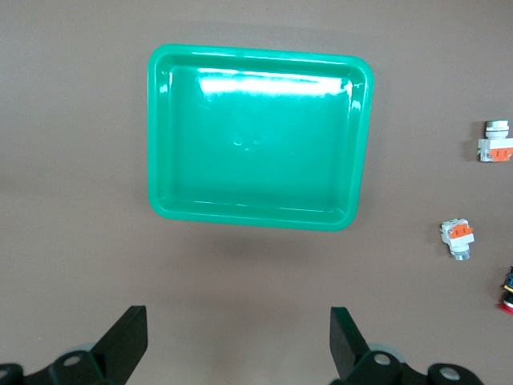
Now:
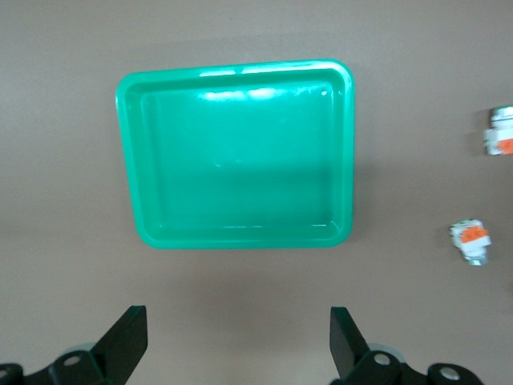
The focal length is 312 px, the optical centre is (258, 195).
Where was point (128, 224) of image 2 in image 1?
[138, 193]
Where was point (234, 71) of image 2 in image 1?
[266, 56]
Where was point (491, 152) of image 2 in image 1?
[483, 159]
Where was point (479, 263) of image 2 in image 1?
[462, 258]
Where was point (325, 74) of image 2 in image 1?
[348, 70]
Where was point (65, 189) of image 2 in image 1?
[78, 151]
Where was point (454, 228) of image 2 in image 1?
[444, 225]
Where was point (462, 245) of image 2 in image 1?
[450, 241]
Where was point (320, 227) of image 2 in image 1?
[325, 213]
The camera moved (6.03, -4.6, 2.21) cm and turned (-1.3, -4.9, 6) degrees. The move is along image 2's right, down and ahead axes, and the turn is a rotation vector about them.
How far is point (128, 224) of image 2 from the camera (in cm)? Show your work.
Same point in image 1: (138, 193)
Lens distortion: small
Without the rotation = (138, 193) rotated by (1.3, 4.9, -6) degrees = (168, 197)
Shift in x = 168 - 128 = 40 px
Pixels from centre = 168 - 258 = -90 px
Depth = (focal length * move right - pixels from centre * move ahead) / shift = (312 * 6.03 - (-90) * 2.21) / 40 = (1881.36 - (-198.9)) / 40 = 2080.26 / 40 = 52.0 cm
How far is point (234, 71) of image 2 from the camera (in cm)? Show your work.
Same point in image 1: (266, 56)
Lens distortion: small
Without the rotation = (266, 56) rotated by (1.3, 4.9, -6) degrees = (278, 45)
Shift in x = 278 - 234 = 44 px
Pixels from centre = 278 - 258 = 20 px
Depth = (focal length * move right - pixels from centre * move ahead) / shift = (312 * 6.03 - 20 * 2.21) / 44 = (1881.36 - 44.2) / 44 = 1837.16 / 44 = 41.8 cm
